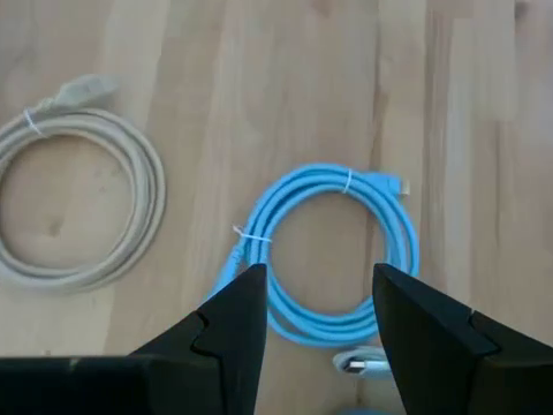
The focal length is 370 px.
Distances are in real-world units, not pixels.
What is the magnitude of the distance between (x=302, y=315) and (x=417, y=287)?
0.654ft

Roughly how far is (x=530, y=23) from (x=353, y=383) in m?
0.388

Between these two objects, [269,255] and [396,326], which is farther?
[269,255]

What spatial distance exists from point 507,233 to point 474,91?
0.444 feet

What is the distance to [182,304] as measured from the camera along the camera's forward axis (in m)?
0.280

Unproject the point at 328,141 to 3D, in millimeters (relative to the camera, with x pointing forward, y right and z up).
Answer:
(320, 45, 57)

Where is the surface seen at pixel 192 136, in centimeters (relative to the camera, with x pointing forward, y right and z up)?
(30.7, -6.8, 5.8)

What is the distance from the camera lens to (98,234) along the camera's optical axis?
0.283m

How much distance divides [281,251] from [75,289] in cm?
15.5

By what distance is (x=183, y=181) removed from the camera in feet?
0.979

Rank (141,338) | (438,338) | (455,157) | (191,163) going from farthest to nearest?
(455,157), (191,163), (141,338), (438,338)

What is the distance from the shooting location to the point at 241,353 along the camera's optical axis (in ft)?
0.238

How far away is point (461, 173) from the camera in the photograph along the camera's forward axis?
0.328m

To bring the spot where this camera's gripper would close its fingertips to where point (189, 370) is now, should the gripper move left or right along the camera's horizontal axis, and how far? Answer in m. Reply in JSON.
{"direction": "left", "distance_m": 0.023}

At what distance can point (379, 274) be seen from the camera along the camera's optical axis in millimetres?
100

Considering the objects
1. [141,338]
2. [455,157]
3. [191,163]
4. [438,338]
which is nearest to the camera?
[438,338]

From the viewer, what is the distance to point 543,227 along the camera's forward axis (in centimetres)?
32.7

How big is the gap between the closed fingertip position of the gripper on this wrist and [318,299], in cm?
19.1

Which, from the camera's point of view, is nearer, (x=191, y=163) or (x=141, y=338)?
(x=141, y=338)

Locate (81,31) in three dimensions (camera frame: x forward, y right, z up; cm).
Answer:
(31.4, -16.3, 14.7)

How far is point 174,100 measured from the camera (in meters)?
0.311

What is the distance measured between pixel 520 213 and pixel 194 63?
0.315m

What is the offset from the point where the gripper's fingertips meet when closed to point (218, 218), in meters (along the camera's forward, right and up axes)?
(0.187, -0.058, 0.012)

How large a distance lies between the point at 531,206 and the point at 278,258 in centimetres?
23.5

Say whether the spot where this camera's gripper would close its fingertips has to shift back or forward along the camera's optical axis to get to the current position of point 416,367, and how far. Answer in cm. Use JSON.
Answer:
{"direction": "back", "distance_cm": 3.1}

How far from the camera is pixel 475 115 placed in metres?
0.342

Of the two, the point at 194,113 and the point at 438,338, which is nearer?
the point at 438,338
